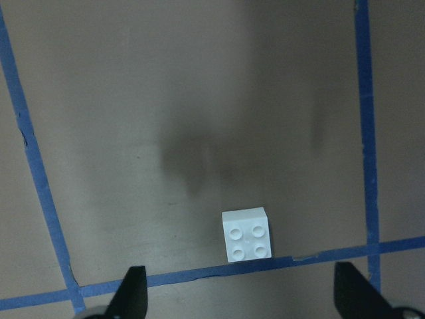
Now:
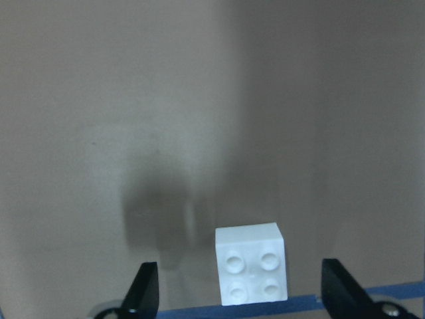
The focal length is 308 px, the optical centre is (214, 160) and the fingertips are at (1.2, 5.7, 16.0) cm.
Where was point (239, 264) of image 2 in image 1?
[239, 234]
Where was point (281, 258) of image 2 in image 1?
[265, 229]
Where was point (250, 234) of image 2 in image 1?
[245, 215]
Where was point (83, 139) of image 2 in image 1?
[131, 155]
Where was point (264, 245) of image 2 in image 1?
[255, 221]
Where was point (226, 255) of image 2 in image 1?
[229, 228]
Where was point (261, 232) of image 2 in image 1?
[253, 213]
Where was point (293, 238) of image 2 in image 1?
[275, 216]
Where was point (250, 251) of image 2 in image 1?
[245, 225]
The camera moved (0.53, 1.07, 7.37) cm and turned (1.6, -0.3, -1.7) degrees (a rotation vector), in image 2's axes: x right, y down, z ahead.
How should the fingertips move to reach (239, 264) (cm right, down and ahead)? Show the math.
In image 1: (239, 234)
Lens distortion: small
Corrected for the turn = (239, 234) rotated by (-1.6, 0.3, 1.7) degrees = (238, 244)
Parallax in y = 244 - 264 = -20 px
Pixels from centre = 244 - 160 = 84 px
Depth = (focal length · move down - pixels from centre · move ahead) / parallax = (308 · 1.07 - 84 · 7.37) / (-20) = (329.56 - 619.08) / (-20) = -289.52 / (-20) = 14.5 cm
Right of the camera = (x - centre x) · depth / focal length = (239 - 214) · 14.5 / 308 = 1.2 cm
Down from the camera = (y - centre y) · depth / focal length = (264 - 160) · 14.5 / 308 = 4.9 cm
Offset = (right, down, depth) - fingertips = (1.2, 4.9, 14.5) - (1.2, 5.7, 16.0) = (0.0, -0.8, -1.5) cm
Would closing now pinch that exact spot? maybe
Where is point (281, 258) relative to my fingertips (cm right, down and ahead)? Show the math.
In image 1: (265, 229)
Lens distortion: small
Corrected for the turn = (265, 229) rotated by (-1.6, 0.3, 1.7) degrees = (265, 240)
Parallax in y = 240 - 258 = -18 px
Pixels from centre = 240 - 160 = 80 px
Depth = (focal length · move down - pixels from centre · move ahead) / parallax = (308 · 1.07 - 80 · 7.37) / (-18) = (329.56 - 589.6) / (-18) = -260.04 / (-18) = 14.4 cm
Right of the camera = (x - centre x) · depth / focal length = (281 - 214) · 14.4 / 308 = 3.1 cm
Down from the camera = (y - centre y) · depth / focal length = (258 - 160) · 14.4 / 308 = 4.6 cm
Offset = (right, down, depth) - fingertips = (3.1, 4.6, 14.4) - (1.2, 5.7, 16.0) = (1.9, -1.1, -1.6) cm
Would closing now pinch that exact spot? maybe
